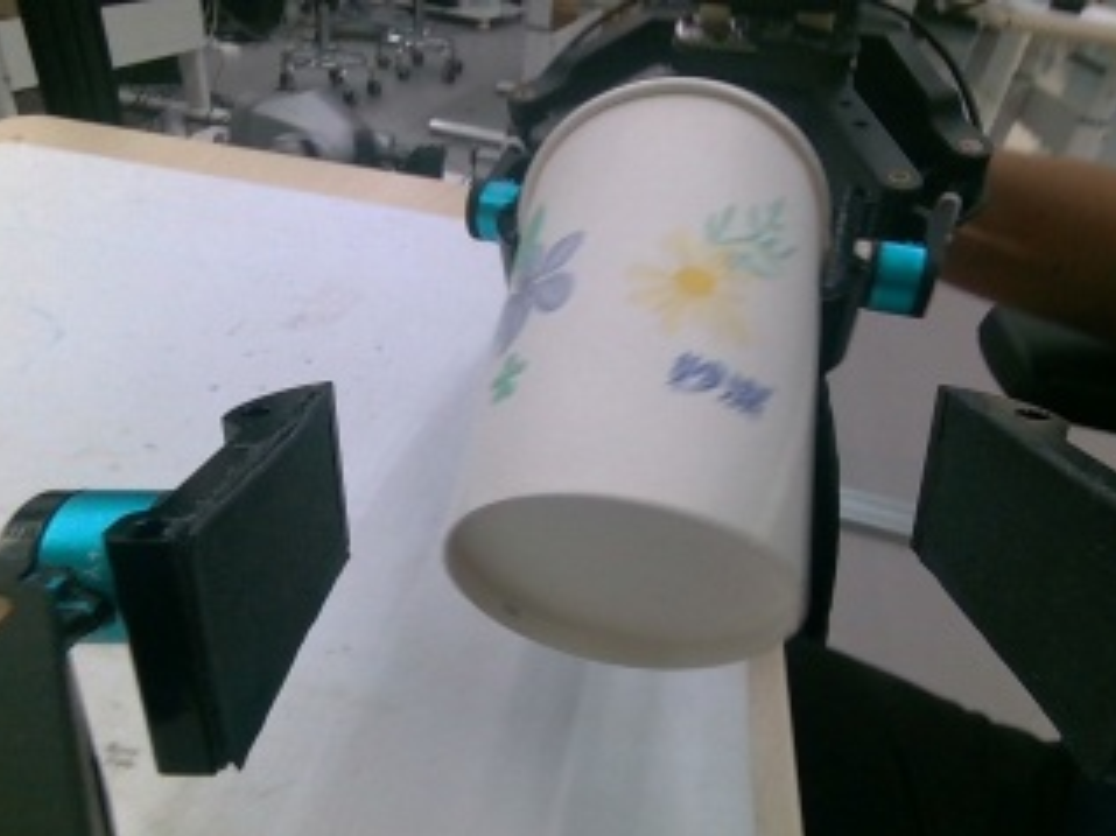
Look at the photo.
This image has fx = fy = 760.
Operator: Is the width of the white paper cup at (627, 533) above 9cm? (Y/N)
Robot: N
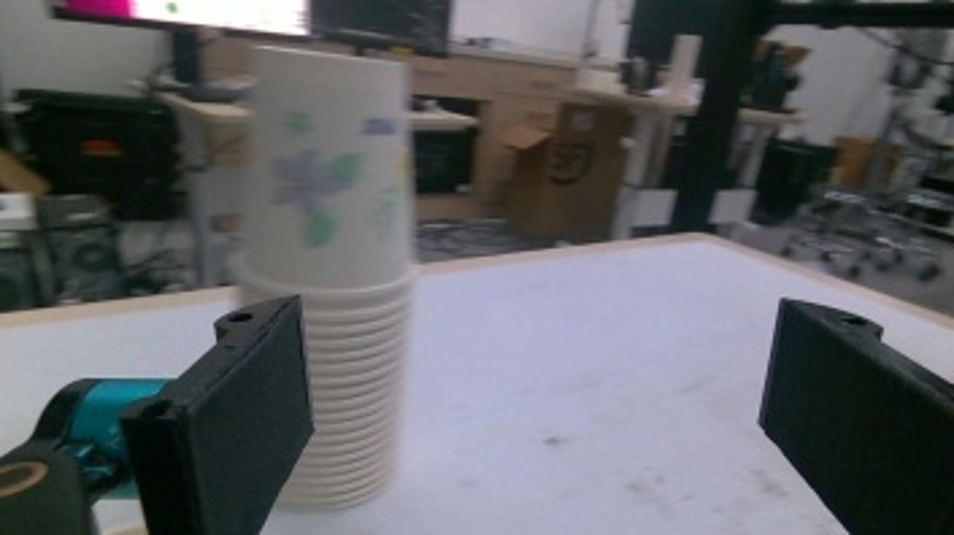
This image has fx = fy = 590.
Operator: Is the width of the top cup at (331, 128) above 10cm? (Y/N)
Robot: N
